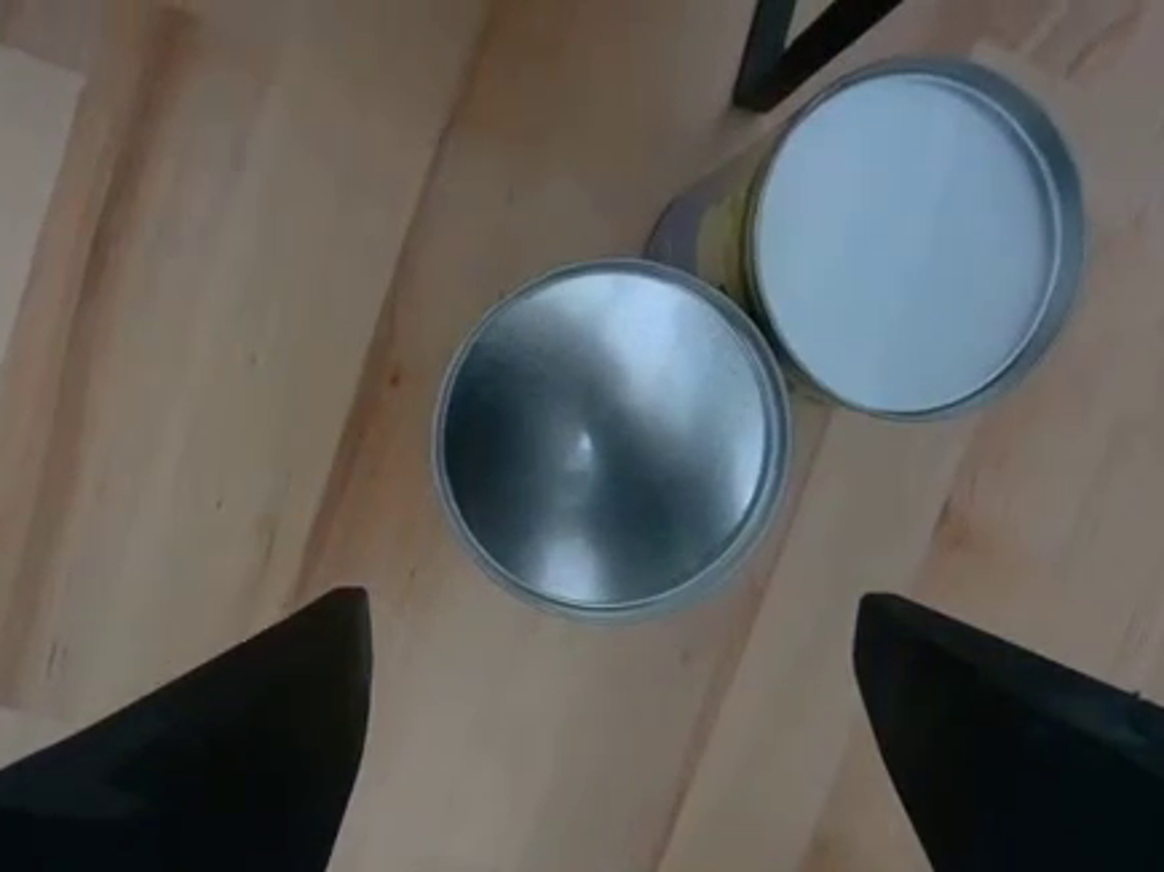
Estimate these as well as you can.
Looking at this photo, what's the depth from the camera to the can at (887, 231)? 6.5 in
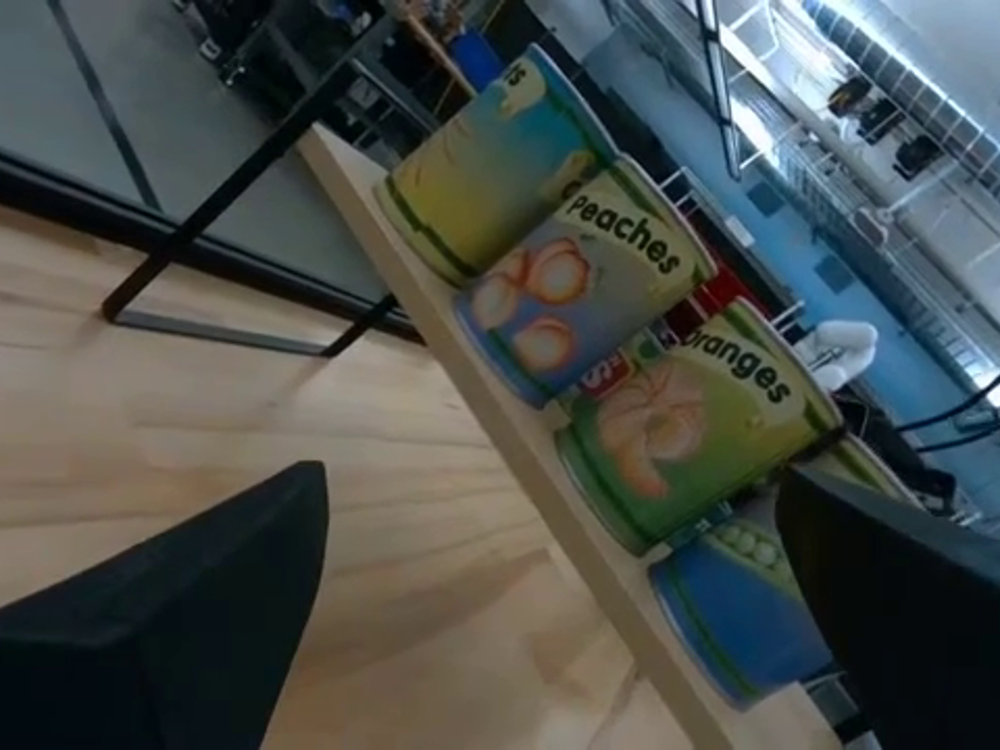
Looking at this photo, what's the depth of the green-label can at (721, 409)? 10.2 in
